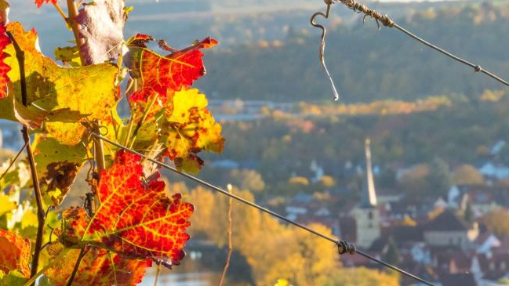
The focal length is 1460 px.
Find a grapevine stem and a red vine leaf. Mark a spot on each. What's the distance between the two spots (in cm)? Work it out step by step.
Grapevine stem: pixel (30, 165), depth ≈ 142.9 cm
Red vine leaf: pixel (132, 215), depth ≈ 148.6 cm
Difference in the image plane ≈ 10.7 cm
Depth difference = 148.6 - 142.9 = 5.7 cm
Distance = √(difference in the image plane² + depth difference²) = √(10.7² + 5.7²) = 12.1 cm
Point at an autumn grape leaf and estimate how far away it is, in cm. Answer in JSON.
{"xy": [57, 89], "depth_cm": 146.9}
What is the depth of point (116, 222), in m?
1.486
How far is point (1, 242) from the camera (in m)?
1.609
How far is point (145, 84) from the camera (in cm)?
171.4
